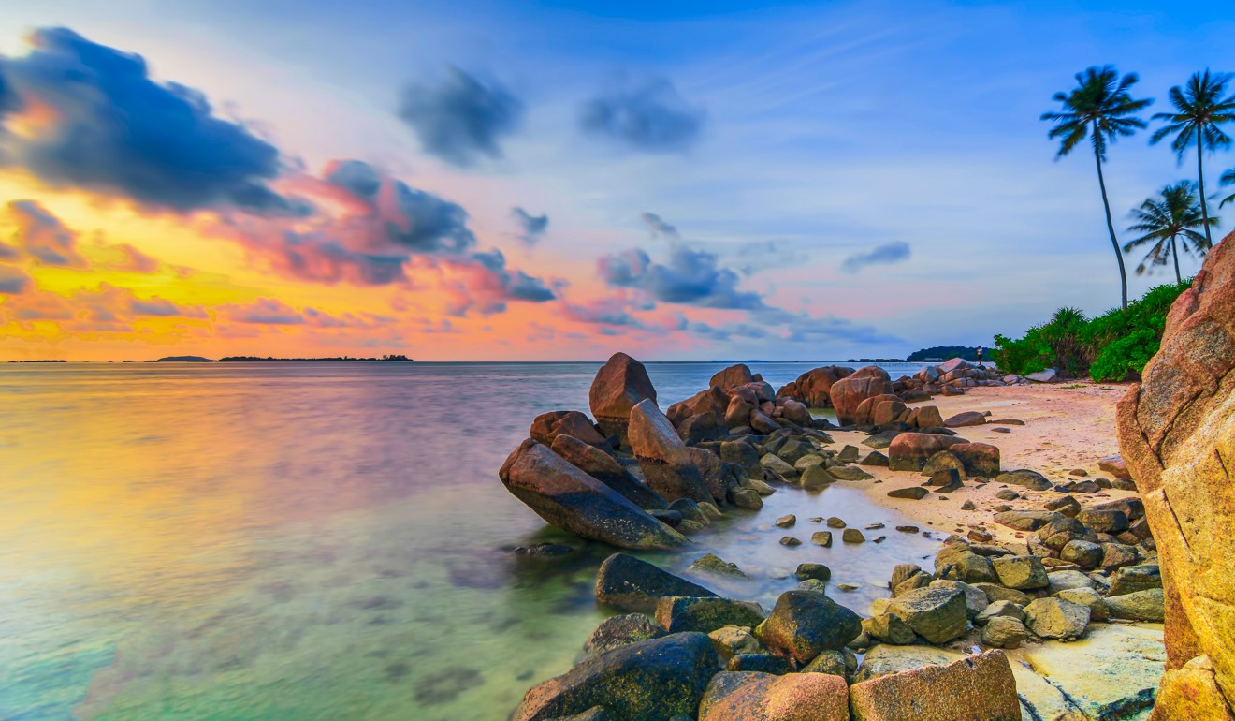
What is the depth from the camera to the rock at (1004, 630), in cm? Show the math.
Edge pixels: (981, 632), (1028, 632)
Real size across the line of sight: about 35.3 cm
Size in pixels = 1028 - 981 = 47 px
Focal length: about 580 px
Distance = focal length * real size / size in pixels = 580 * 35.3 / 47 = 435.6 cm
